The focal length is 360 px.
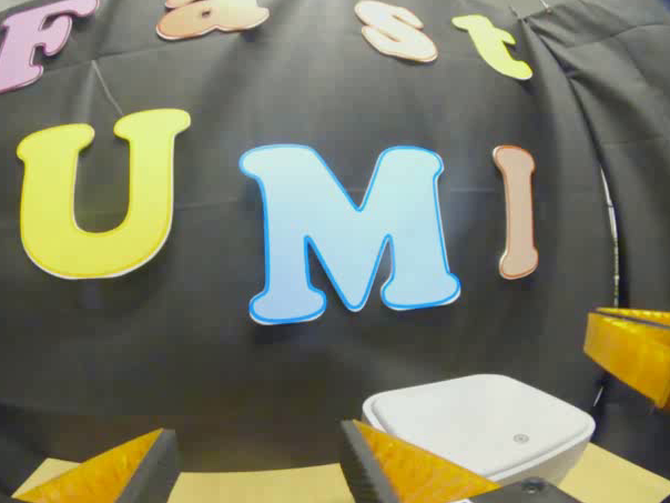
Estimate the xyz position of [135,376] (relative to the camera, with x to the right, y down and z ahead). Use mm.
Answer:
(-331, 245, 500)

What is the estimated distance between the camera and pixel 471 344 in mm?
679

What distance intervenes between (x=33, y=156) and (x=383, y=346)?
0.78 metres

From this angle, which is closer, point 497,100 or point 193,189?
point 193,189

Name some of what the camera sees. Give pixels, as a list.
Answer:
- white desktop bin [481,424]

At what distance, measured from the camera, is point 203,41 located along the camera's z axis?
61.4cm

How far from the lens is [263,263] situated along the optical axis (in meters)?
0.58

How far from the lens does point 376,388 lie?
612 mm

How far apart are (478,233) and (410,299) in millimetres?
225

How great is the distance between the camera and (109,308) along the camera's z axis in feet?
1.64

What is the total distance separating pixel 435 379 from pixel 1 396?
882mm

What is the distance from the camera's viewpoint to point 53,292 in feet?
1.54

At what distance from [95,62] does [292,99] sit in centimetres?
44.8

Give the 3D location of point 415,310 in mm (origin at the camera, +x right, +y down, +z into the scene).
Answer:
(153, 120, 644)

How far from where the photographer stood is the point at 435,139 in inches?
27.73

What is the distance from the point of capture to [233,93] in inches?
24.15

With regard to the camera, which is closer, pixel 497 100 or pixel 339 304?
pixel 339 304
